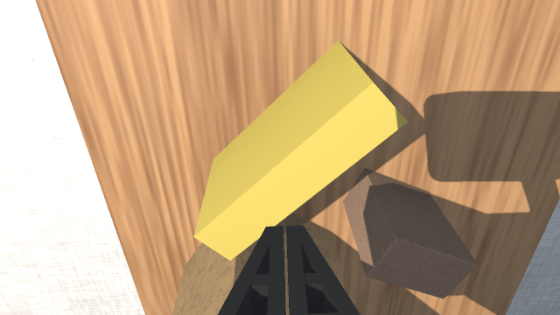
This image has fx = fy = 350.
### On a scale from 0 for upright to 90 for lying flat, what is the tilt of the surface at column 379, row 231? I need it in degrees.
0

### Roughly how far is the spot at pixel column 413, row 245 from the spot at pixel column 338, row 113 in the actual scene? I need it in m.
0.08

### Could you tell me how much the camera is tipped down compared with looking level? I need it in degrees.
60

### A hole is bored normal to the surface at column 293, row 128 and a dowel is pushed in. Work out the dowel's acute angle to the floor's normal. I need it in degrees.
90

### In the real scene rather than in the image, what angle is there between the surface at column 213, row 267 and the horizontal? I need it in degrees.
90

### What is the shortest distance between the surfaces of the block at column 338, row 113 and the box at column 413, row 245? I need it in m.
0.05

